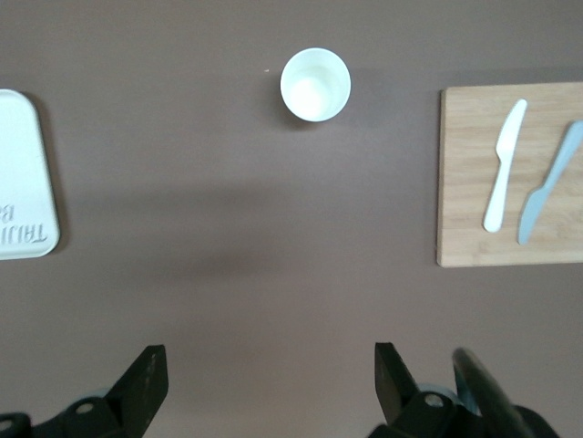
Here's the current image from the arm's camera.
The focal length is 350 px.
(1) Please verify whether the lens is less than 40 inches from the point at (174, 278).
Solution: yes
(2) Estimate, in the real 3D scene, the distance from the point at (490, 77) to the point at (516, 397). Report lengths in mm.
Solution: roughly 470 millimetres
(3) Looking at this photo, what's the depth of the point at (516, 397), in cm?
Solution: 53.2 centimetres or so.
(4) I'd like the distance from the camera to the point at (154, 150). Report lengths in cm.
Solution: 47.1 centimetres from the camera.
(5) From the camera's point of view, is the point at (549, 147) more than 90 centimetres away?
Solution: no
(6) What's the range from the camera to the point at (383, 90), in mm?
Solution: Its depth is about 461 millimetres.
